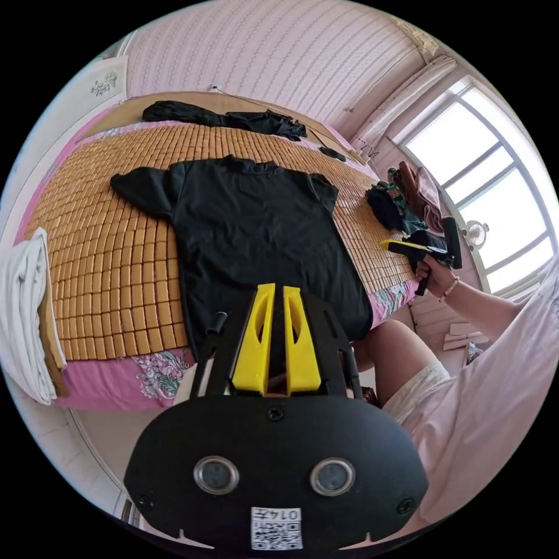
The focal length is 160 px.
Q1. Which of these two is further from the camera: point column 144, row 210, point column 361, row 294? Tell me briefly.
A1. Point column 361, row 294 is more distant.

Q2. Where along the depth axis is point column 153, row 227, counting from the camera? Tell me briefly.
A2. Maybe 0.315 meters.

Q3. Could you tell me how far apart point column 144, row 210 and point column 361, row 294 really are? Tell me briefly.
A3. ~0.718 meters

